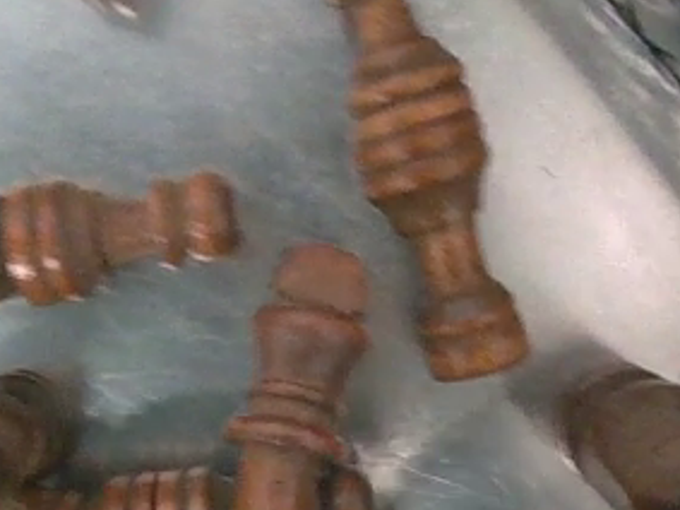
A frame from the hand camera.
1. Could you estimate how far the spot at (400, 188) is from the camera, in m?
about 0.112 m
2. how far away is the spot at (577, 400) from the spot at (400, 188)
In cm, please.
about 3.9 cm
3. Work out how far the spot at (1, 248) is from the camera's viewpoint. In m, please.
about 0.114 m
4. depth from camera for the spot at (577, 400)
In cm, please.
about 12.5 cm
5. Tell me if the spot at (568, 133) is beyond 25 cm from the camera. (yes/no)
no
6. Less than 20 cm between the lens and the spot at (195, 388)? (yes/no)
yes
